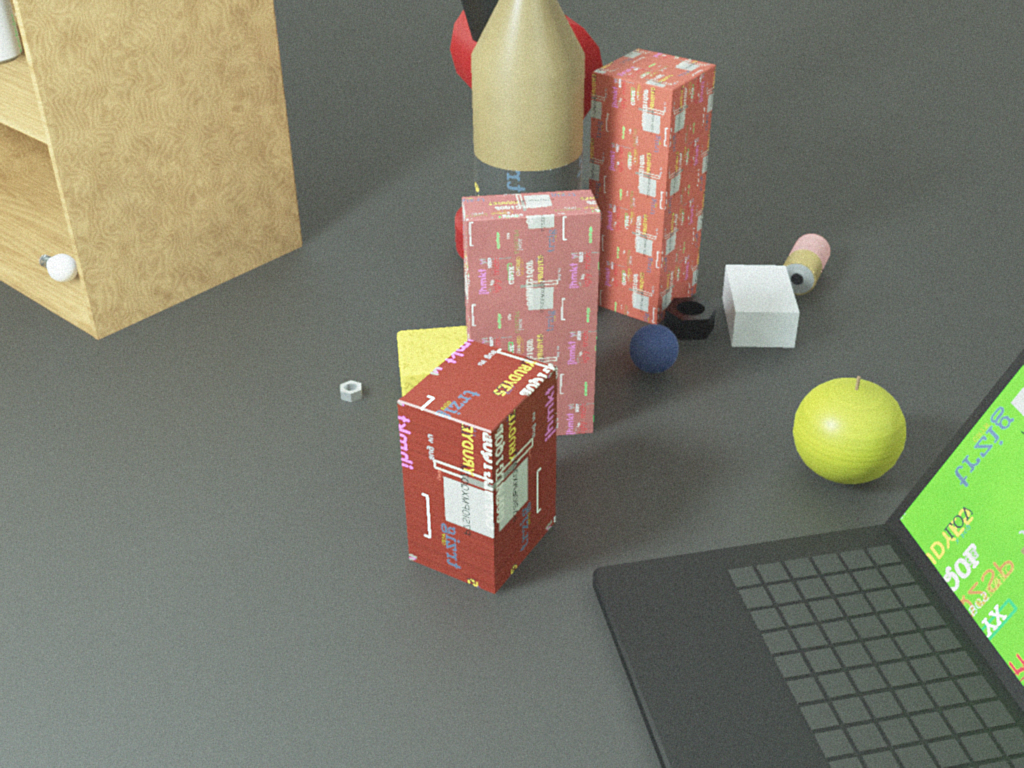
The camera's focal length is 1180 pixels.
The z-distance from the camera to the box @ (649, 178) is 96.0 cm.
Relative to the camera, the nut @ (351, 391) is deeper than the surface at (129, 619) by 19.3 cm.
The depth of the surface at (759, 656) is 69.2 cm.
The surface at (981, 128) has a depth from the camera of 139.5 cm.
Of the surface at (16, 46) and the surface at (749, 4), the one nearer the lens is the surface at (16, 46).
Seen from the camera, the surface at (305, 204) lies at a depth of 123.8 cm.
